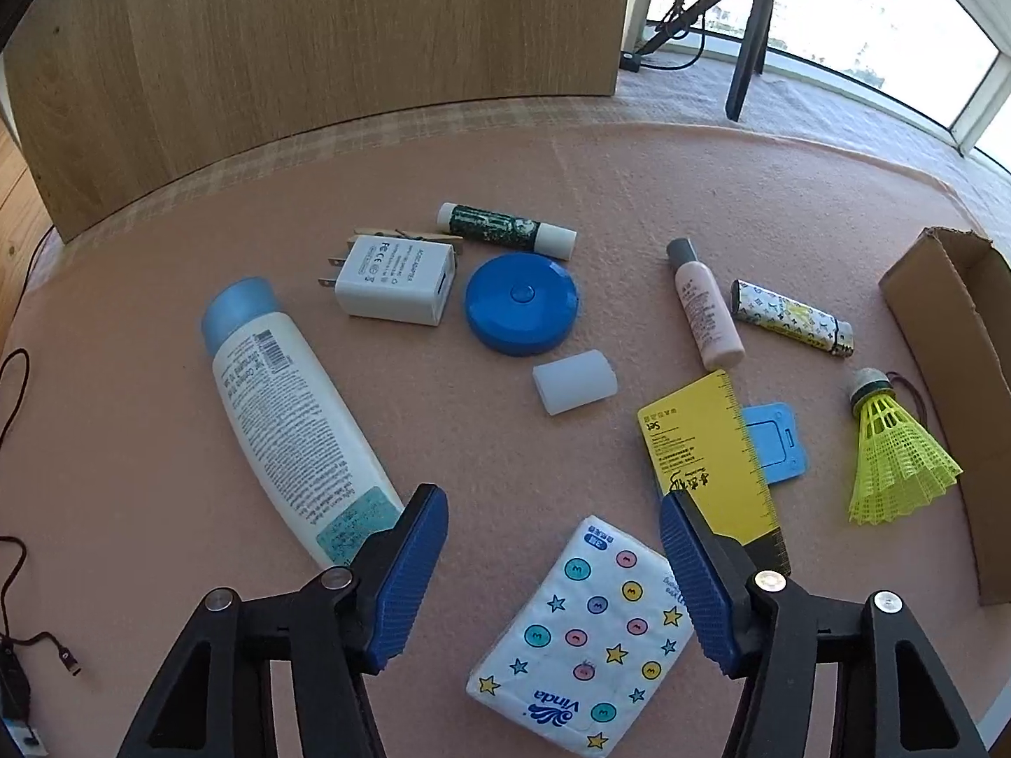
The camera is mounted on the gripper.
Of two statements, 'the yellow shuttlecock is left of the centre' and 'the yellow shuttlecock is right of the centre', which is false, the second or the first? the first
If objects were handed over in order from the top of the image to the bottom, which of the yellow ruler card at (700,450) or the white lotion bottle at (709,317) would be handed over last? the yellow ruler card
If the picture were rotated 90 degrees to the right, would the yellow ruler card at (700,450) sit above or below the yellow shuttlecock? above
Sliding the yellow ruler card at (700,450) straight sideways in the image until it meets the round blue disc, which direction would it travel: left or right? left
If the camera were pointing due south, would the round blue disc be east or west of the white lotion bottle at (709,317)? east
